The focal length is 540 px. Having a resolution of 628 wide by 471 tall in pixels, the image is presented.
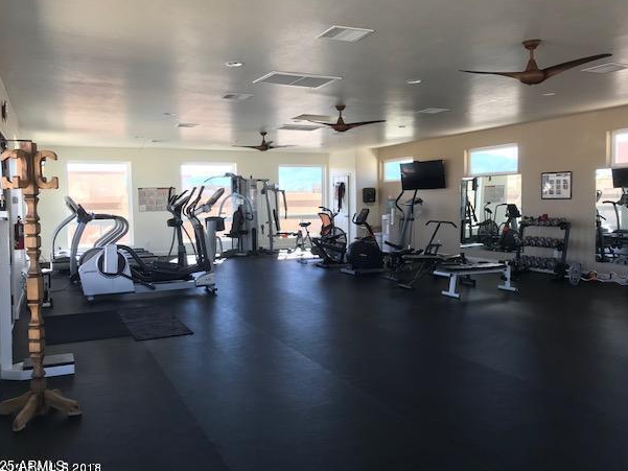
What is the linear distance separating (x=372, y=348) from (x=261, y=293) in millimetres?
2858

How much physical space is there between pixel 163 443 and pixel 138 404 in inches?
23.6

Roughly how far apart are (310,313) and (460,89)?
3055 millimetres

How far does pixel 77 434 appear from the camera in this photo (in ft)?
9.20

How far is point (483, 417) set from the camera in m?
2.99

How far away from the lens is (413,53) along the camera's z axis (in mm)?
4721

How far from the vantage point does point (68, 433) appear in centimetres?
282

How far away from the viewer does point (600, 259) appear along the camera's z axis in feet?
26.1

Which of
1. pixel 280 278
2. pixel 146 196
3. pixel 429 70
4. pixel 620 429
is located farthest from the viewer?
pixel 146 196

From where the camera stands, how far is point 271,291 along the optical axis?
23.5ft

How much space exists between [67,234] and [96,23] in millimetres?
8585

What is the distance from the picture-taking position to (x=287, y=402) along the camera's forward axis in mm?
3237

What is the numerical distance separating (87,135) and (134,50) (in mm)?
5808

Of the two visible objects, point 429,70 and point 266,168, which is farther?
point 266,168

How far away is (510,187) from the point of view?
367 inches

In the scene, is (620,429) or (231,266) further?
(231,266)

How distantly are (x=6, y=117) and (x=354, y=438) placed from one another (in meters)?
5.05

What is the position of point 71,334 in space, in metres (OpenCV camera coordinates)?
(-2.20, 0.90, 4.92)

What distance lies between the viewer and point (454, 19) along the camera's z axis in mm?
3844

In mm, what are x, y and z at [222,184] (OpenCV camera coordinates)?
(-2216, -1234, 13078)

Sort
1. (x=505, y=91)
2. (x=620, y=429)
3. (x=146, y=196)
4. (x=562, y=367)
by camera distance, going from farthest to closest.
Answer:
(x=146, y=196) → (x=505, y=91) → (x=562, y=367) → (x=620, y=429)

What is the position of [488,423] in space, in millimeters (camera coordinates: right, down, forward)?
(936, 1008, 2908)

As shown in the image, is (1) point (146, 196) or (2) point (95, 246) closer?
(2) point (95, 246)
